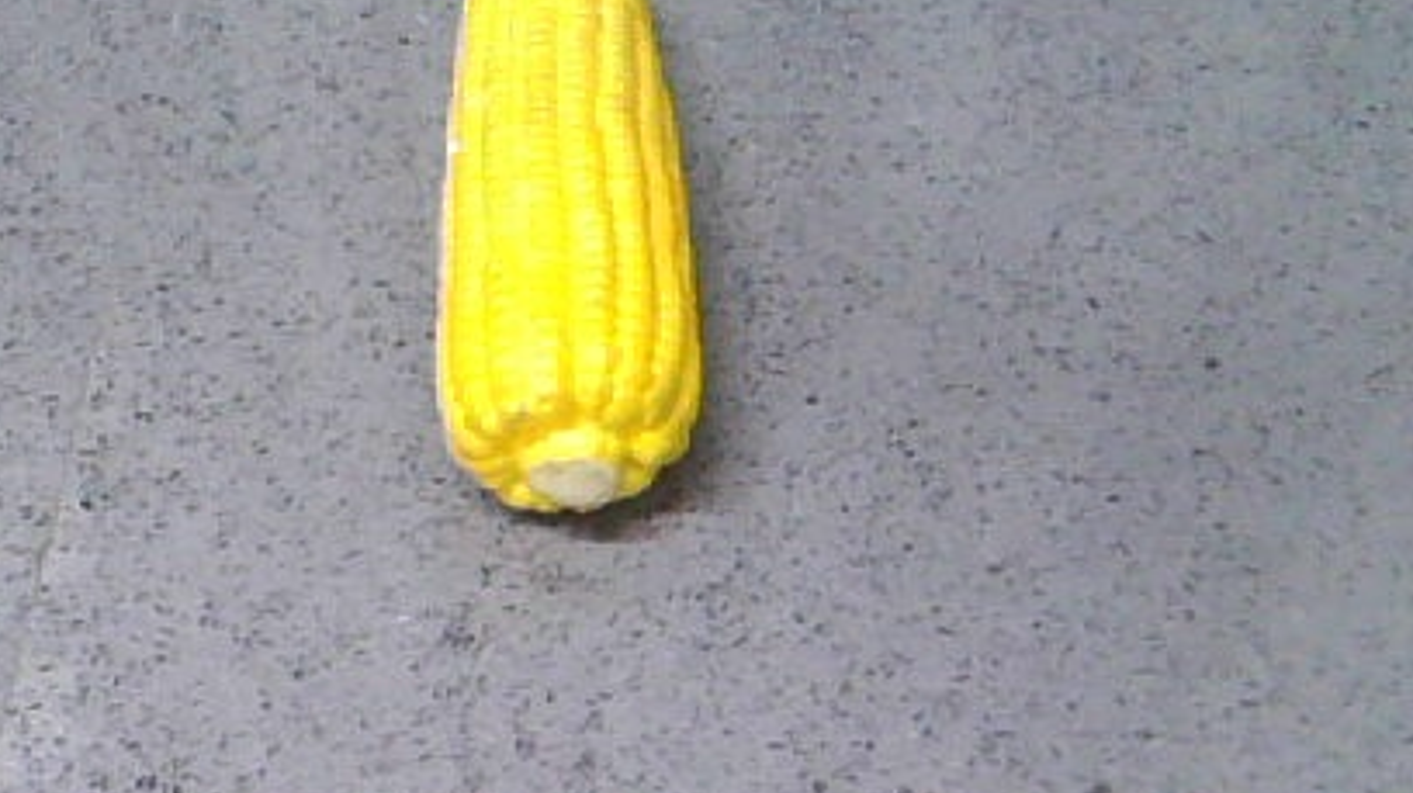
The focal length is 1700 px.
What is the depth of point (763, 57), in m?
0.420
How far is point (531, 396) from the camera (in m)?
0.310
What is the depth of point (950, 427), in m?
0.351
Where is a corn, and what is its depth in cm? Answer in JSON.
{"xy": [569, 361], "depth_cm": 31.1}
